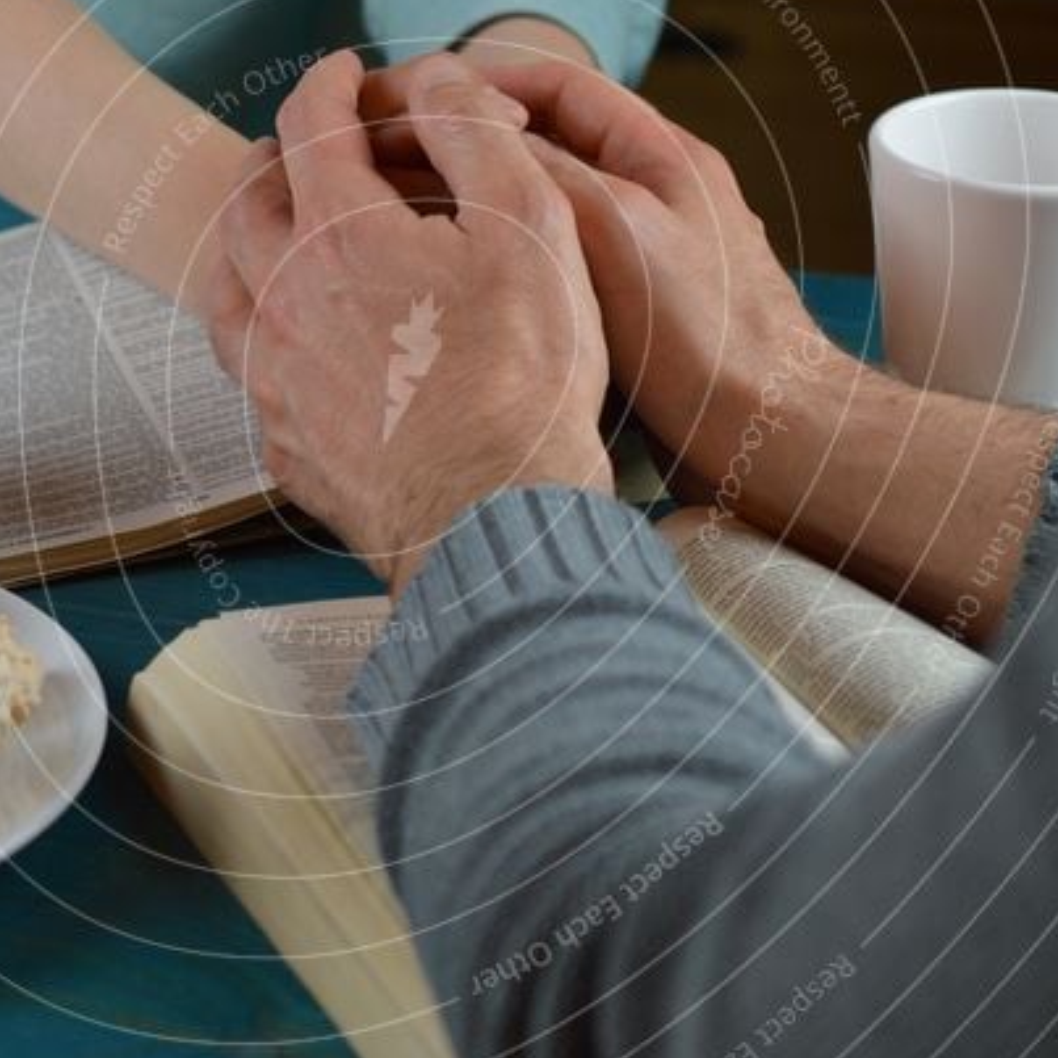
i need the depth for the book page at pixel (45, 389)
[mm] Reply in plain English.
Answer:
The camera is separated from the book page at pixel (45, 389) by 1063 mm.
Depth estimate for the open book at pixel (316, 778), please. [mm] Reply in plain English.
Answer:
The estimated depth of the open book at pixel (316, 778) from the camera is 877 mm.
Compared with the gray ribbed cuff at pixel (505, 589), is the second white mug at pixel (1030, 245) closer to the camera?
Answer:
No.
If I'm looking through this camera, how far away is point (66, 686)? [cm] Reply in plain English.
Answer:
From where the picture was taken, point (66, 686) is about 89.8 cm away.
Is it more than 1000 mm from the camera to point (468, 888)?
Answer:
No.
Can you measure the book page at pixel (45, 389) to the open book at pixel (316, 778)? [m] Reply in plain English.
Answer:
The distance separating the book page at pixel (45, 389) and the open book at pixel (316, 778) is roughly 0.235 m.
